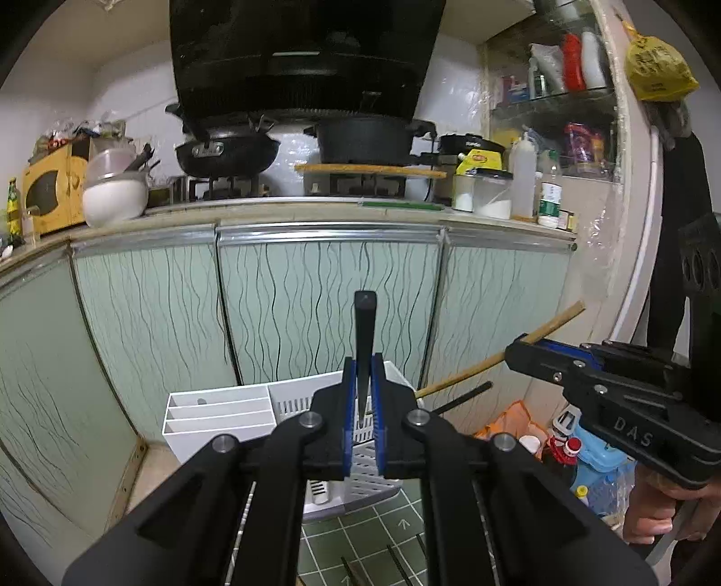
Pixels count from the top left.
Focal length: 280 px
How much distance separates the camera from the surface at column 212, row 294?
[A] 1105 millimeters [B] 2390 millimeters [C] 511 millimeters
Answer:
[C] 511 millimeters
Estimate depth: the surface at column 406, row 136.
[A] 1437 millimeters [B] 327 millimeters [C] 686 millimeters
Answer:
[C] 686 millimeters
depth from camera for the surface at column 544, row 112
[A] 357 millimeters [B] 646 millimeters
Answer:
[B] 646 millimeters
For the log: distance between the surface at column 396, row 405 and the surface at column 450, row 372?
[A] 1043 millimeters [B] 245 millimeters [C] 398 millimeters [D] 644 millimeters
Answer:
[D] 644 millimeters
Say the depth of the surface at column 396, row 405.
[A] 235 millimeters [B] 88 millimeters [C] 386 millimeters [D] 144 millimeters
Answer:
[B] 88 millimeters
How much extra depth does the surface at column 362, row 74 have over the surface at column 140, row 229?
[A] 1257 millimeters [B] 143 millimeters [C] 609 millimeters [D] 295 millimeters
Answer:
[D] 295 millimeters
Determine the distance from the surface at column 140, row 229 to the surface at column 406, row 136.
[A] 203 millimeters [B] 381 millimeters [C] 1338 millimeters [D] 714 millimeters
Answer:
[D] 714 millimeters
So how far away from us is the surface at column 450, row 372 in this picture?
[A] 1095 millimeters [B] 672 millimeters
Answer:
[B] 672 millimeters
